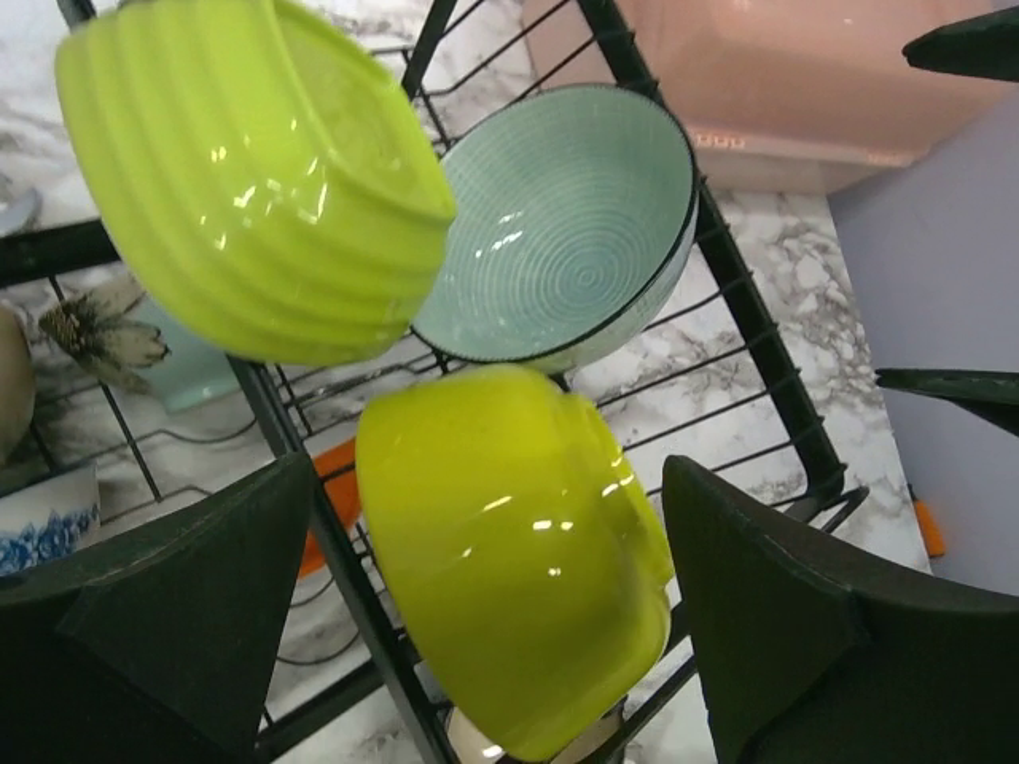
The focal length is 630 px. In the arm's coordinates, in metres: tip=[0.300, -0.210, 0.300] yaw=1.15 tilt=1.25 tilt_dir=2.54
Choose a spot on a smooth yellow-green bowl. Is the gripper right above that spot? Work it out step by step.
Smooth yellow-green bowl: at (510, 549)
Where the gripper would land: (486, 468)
Error right in the image ≈ 0.006 m
Error up in the image ≈ -0.019 m
Image right, in the arm's axes = (cos(yaw), sin(yaw)) = (cos(1.15), sin(1.15)) = (0.408, 0.913)
Image up, in the arm's axes = (-sin(yaw), cos(yaw)) = (-0.913, 0.408)
Move = error right · image right + error up · image up = 0.006 · (0.408, 0.913) + (-0.019) · (-0.913, 0.408) = (0.020, -0.002) m
New position = tip + move = (0.300, -0.210) + (0.020, -0.002) = (0.320, -0.212) m
Length of the move = √(0.020² + (-0.002)²) = 0.02010 m
Lined up (within 0.02 m)? 0.02010 ≥ 0.02, so no
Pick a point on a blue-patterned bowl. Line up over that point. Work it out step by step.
Blue-patterned bowl: at (40, 527)
Where the gripper would land: (486, 468)
Error right in the image ≈ -0.110 m
Error up in the image ≈ -0.003 m
Image right, in the arm's axes = (cos(yaw), sin(yaw)) = (cos(1.15), sin(1.15)) = (0.408, 0.913)
Image up, in the arm's axes = (-sin(yaw), cos(yaw)) = (-0.913, 0.408)
Move = error right · image right + error up · image up = -0.110 · (0.408, 0.913) + (-0.003) · (-0.913, 0.408) = (-0.042, -0.102) m
New position = tip + move = (0.300, -0.210) + (-0.042, -0.102) = (0.258, -0.312) m
Length of the move = √((-0.042)² + (-0.102)²) = 0.110 m
Lined up before moving (within 0.02 m)? 0.110 ≥ 0.02, so no
